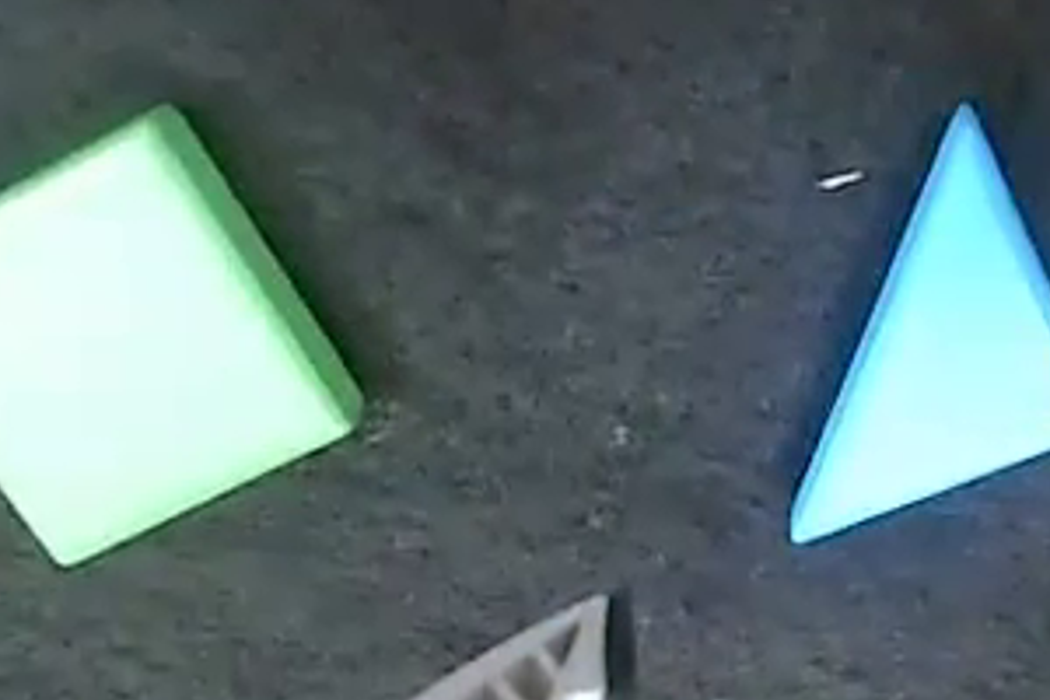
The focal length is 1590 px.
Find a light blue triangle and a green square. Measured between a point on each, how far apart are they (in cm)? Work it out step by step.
Light blue triangle: pixel (950, 341), depth: about 15.7 cm
Green square: pixel (106, 334), depth: about 15.7 cm
Difference in the image plane: about 8.3 cm
Depth difference = 15.7 - 15.7 = 0.0 cm
Distance = sqrt(difference in the image plane^2 + depth difference^2) = sqrt(8.3^2 + 0.0^2) = 8.3 cm
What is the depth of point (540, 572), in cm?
17.9
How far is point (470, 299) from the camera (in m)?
0.165
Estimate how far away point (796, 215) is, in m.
0.159
